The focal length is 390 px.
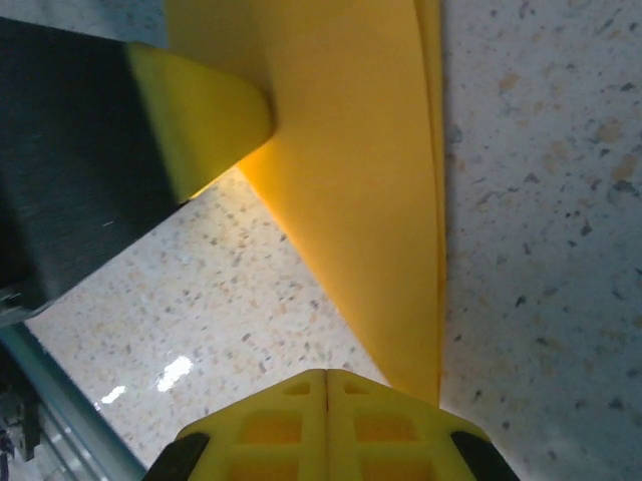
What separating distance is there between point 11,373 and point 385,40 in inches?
14.94

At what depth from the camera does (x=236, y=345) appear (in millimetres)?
143

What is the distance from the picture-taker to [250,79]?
0.380 feet

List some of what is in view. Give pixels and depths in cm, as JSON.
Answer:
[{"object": "paper", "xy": [371, 200], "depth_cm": 9.9}]

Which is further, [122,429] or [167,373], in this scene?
[122,429]

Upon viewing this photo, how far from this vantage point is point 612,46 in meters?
0.067

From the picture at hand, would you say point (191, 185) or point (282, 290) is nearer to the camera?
point (191, 185)

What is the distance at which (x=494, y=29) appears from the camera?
0.077 meters

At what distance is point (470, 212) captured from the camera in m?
0.086

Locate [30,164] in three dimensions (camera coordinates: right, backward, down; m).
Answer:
(-0.059, -0.079, -0.016)

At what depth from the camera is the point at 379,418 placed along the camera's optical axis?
0.071 m

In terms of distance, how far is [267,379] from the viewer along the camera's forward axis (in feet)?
0.445

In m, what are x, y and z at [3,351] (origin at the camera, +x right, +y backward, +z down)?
(-0.270, -0.329, 0.090)

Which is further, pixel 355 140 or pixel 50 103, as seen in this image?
pixel 355 140

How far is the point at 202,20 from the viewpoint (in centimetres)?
12.6

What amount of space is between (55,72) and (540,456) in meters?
0.129

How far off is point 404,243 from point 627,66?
5.3 cm

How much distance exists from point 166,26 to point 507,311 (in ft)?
0.468
